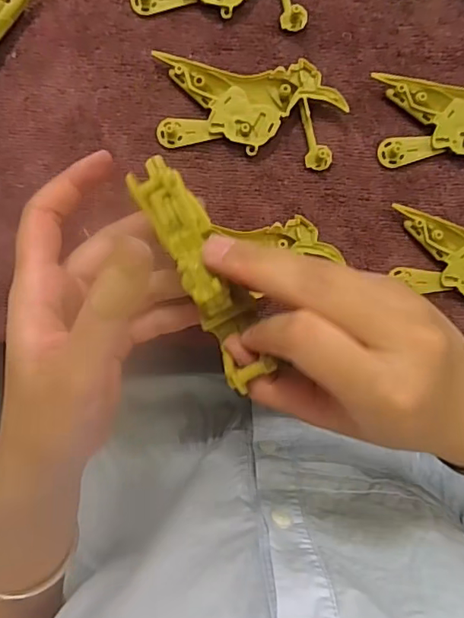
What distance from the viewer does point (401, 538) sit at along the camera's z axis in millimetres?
263

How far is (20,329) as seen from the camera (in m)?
0.202

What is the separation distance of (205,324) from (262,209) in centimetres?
9.5

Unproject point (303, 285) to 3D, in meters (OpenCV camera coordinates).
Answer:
(0.025, -0.008, 0.182)

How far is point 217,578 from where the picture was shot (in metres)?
0.233

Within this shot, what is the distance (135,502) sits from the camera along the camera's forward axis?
0.380 metres

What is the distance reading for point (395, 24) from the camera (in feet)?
0.950

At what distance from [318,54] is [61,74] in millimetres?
144

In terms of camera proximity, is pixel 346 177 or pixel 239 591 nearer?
pixel 239 591

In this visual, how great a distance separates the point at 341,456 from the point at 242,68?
0.251 metres

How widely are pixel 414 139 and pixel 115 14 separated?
0.590 feet

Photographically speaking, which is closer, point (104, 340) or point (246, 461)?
point (104, 340)

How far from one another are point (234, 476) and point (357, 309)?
0.590 ft

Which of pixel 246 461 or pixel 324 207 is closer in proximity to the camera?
pixel 324 207

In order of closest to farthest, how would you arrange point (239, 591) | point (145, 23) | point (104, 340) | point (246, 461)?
1. point (104, 340)
2. point (239, 591)
3. point (145, 23)
4. point (246, 461)

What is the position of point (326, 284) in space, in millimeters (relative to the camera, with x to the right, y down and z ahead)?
(34, -9, 185)

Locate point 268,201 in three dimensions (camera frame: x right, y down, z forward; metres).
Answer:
(0.020, -0.061, 0.293)

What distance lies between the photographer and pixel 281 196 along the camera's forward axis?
29.3 cm

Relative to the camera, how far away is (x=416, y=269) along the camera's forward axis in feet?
0.957

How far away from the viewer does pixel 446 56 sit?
0.292m

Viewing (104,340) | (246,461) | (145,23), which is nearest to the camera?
(104,340)

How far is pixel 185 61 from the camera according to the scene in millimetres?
282

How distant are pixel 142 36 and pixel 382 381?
0.231 metres
